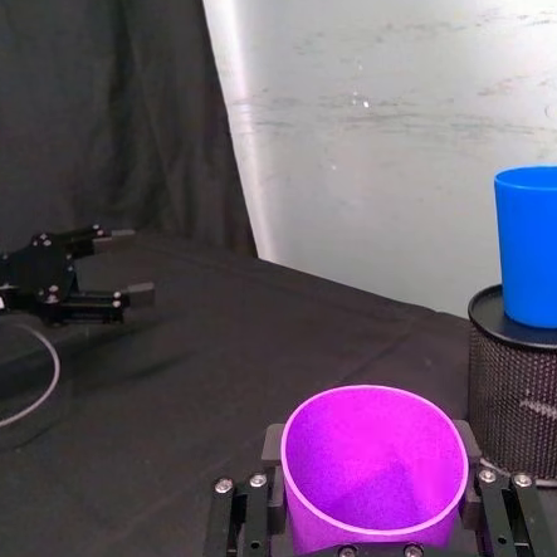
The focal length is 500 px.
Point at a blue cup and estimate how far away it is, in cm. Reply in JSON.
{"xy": [552, 209], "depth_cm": 24.5}
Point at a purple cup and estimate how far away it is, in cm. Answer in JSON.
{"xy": [374, 457], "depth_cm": 16.7}
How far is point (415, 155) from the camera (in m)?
0.807
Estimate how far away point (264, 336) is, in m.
0.492
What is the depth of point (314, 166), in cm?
97.1
